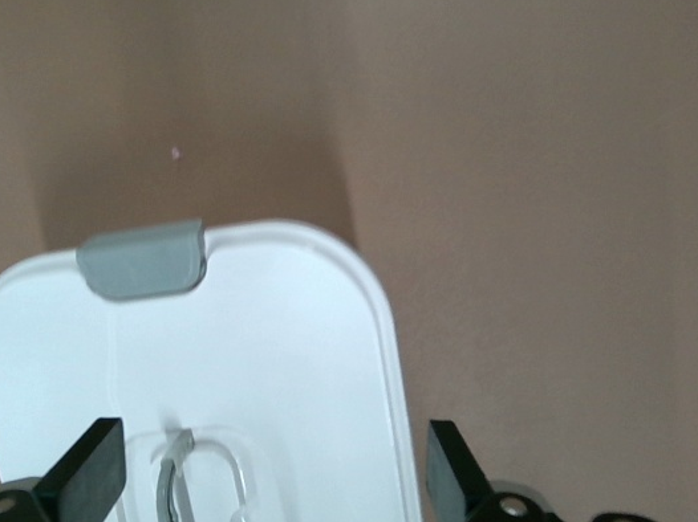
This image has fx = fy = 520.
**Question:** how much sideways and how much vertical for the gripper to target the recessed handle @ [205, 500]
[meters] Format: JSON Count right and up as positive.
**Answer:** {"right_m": -0.047, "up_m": -0.084}

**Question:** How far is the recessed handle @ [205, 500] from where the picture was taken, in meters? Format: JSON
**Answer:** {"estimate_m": 0.282}

